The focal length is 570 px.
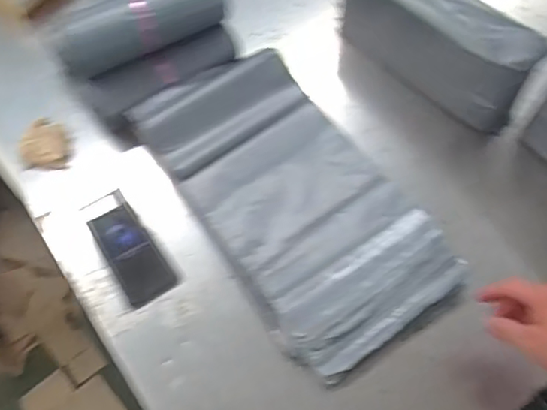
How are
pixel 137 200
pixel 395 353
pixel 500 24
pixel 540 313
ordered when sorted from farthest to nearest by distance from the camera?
pixel 137 200 > pixel 500 24 > pixel 395 353 > pixel 540 313

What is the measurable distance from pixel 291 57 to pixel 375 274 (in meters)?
0.410

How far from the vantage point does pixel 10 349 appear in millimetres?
1518

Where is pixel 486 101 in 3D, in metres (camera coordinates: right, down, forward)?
(0.290, -0.141, 0.783)

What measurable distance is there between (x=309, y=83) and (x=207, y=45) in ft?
0.557

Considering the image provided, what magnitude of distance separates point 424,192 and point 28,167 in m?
0.578

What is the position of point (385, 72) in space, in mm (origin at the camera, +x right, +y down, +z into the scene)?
(174, -205, 888)

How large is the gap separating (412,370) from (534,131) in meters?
0.382

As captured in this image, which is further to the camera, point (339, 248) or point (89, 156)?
point (89, 156)

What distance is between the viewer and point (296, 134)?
81.7cm

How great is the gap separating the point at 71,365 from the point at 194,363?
949 millimetres

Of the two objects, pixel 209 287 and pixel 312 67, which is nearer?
pixel 209 287

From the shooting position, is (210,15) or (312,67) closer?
(210,15)

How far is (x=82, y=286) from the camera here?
0.748 m

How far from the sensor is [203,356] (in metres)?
0.701

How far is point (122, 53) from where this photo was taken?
80.9 cm

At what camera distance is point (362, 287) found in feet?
2.297

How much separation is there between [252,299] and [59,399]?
979 mm

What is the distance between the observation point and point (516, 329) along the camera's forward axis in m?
0.577

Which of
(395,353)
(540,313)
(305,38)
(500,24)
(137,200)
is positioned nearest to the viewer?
(540,313)

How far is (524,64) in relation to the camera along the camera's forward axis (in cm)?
73.9

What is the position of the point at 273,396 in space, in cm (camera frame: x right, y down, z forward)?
(0.0, 22.7, 68.0)

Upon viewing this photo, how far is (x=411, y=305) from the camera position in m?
0.699
